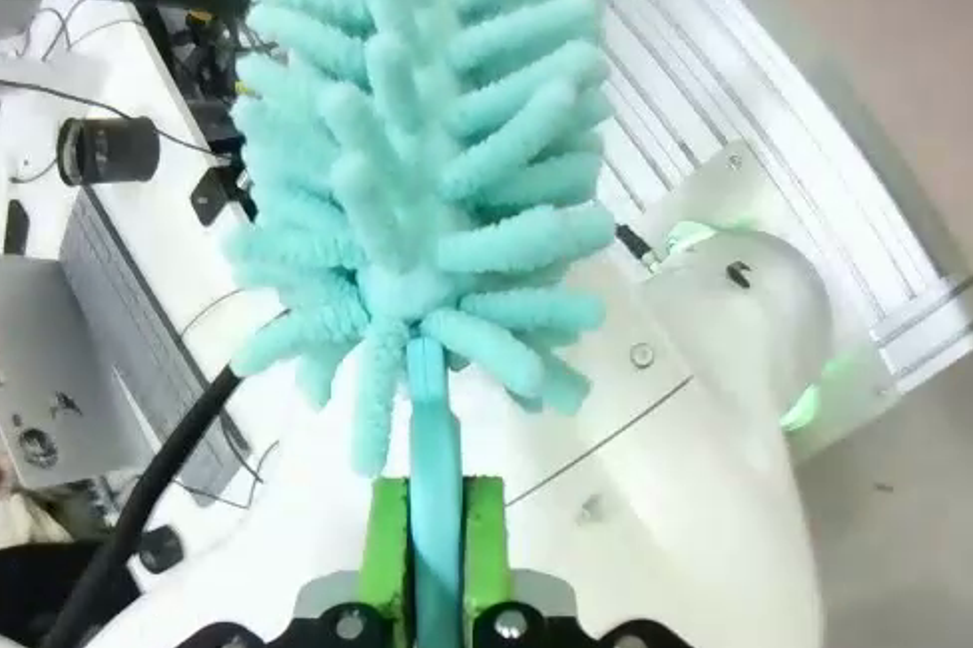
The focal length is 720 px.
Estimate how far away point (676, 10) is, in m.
0.51
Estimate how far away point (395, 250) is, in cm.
11.3
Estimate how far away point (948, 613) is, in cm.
102.9
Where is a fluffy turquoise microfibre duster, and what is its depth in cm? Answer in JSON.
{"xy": [421, 156], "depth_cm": 11.3}
